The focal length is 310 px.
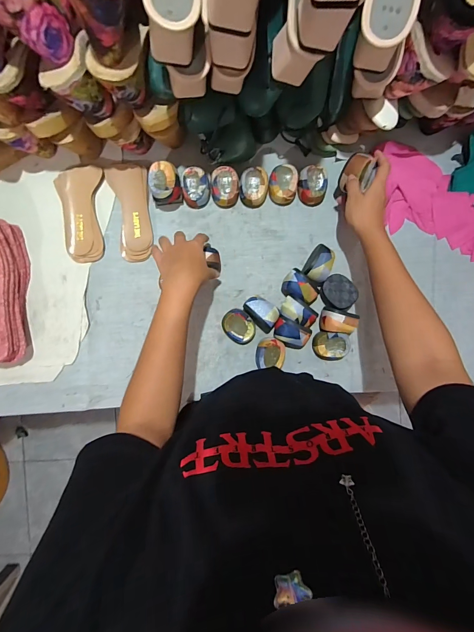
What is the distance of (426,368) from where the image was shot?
0.354m

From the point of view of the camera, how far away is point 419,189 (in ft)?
1.826

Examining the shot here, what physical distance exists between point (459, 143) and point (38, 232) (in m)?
0.775

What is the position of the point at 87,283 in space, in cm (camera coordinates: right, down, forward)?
(-27.3, -5.9, 56.9)

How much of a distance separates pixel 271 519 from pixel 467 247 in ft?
1.937

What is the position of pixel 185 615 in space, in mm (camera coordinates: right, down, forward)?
(-26, 151, 158)

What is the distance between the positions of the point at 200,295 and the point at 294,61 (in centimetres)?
35.9

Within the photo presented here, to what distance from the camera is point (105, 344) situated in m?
0.569

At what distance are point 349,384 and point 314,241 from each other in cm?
26.8

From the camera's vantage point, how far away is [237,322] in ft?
1.762

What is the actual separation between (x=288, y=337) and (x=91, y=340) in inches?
13.98

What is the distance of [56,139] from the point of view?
0.482 metres

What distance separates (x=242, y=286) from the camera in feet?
1.889

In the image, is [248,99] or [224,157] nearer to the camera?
[248,99]

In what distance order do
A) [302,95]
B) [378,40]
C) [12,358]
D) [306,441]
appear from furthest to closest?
[12,358] > [302,95] > [378,40] > [306,441]

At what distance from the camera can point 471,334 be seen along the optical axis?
0.573m

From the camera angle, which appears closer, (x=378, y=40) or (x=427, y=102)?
(x=378, y=40)

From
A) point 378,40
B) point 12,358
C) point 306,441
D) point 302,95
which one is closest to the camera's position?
point 306,441

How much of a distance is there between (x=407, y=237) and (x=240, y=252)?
30.2cm

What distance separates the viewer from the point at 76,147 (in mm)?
506

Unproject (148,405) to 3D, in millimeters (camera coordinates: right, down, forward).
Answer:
(-106, 107, 373)

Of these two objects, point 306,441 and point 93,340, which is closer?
point 306,441

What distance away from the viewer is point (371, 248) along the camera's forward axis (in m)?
0.453
